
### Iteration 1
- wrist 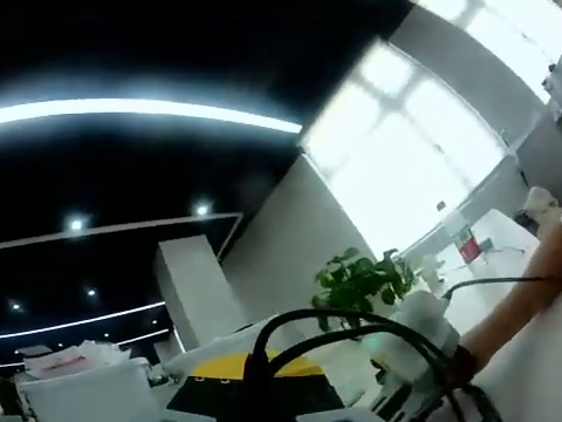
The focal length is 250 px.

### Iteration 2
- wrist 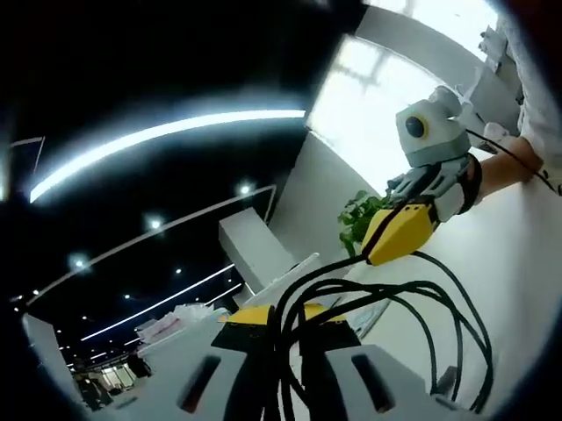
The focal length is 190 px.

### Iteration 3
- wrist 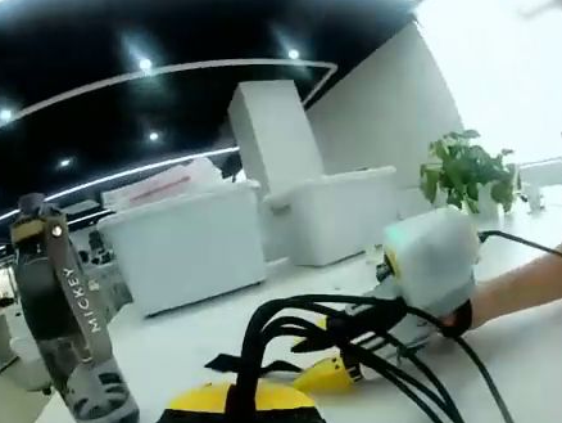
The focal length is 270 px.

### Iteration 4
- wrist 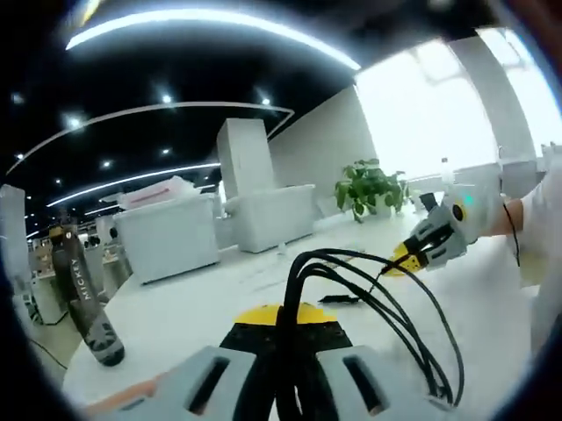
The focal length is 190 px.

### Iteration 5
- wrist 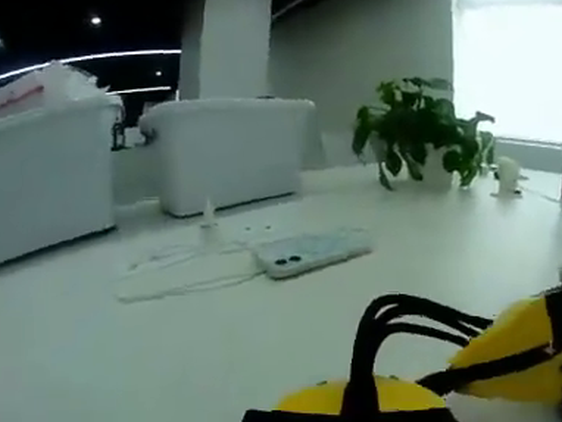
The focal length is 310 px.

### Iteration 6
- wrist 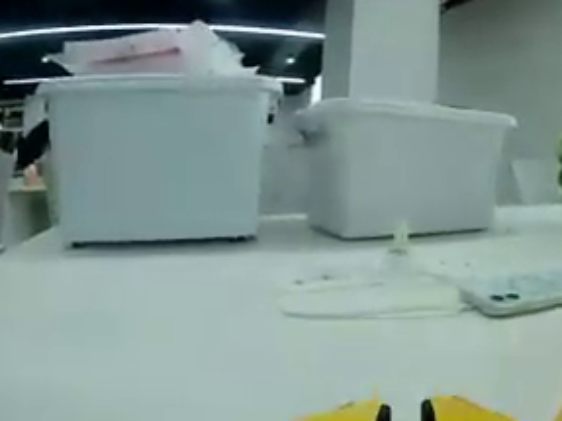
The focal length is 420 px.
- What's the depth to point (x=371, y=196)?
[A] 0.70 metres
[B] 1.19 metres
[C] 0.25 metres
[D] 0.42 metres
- A
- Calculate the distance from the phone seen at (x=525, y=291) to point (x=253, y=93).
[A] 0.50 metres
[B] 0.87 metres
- A
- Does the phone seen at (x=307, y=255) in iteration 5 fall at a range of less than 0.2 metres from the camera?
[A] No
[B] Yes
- A
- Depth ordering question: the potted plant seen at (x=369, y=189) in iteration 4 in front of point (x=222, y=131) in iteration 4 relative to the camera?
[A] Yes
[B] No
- A
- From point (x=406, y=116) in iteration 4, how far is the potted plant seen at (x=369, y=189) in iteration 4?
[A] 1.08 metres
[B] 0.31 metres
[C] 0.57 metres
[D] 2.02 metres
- D
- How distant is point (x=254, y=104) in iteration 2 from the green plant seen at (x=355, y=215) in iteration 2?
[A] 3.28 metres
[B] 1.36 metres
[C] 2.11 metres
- C
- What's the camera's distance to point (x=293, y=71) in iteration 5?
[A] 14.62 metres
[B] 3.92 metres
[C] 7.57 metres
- B
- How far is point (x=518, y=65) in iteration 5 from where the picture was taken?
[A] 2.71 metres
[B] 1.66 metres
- B
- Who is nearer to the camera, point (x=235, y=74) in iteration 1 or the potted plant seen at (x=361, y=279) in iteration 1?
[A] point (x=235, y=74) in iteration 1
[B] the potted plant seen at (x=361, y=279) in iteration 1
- B
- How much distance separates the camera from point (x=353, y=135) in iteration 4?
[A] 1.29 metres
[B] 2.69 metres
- B
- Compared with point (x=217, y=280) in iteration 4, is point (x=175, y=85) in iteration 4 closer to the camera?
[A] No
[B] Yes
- A
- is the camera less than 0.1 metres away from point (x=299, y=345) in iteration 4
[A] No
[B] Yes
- B
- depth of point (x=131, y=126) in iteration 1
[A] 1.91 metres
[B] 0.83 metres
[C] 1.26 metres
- A
